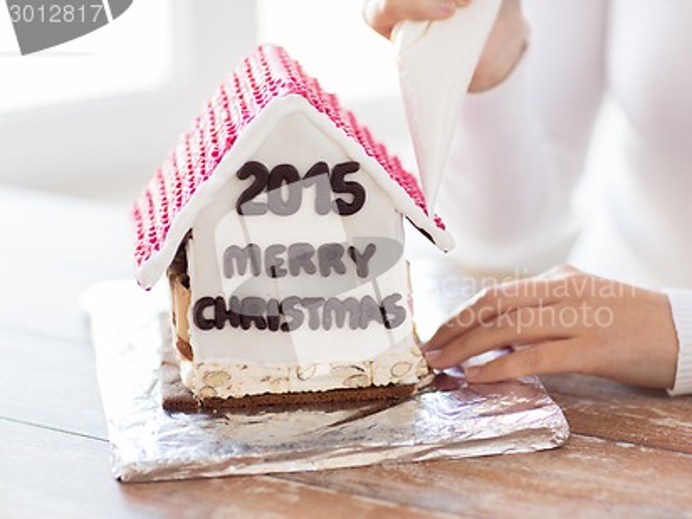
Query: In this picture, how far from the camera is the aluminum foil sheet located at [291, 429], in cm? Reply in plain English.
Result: Measured from the camera, the aluminum foil sheet located at [291, 429] is 115.3 centimeters away.
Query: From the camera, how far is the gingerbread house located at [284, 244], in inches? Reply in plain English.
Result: The camera is separated from the gingerbread house located at [284, 244] by 45.9 inches.
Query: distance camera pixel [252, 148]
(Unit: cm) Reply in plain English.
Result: Relative to the camera, pixel [252, 148] sits at a depth of 113.0 centimeters.
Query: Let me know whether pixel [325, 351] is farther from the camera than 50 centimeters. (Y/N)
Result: Y
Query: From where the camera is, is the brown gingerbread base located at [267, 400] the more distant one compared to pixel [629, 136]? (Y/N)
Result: N
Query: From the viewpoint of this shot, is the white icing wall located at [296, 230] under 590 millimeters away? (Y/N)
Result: N
